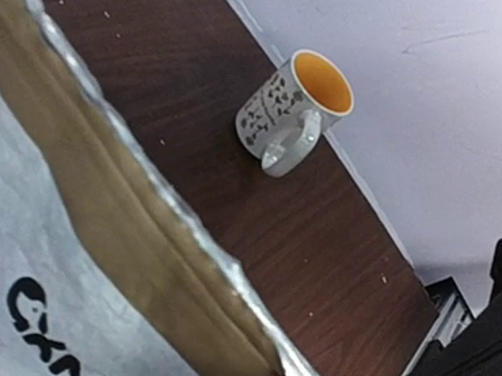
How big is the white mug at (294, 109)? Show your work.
Actual span ≈ 13.8 cm
Edges: (252, 152), (336, 68)
Span in pixels = √((336 - 252)² + (152 - 68)²) = 119 px
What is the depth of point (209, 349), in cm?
10.1
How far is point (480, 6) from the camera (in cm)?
49.9
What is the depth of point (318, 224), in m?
0.565
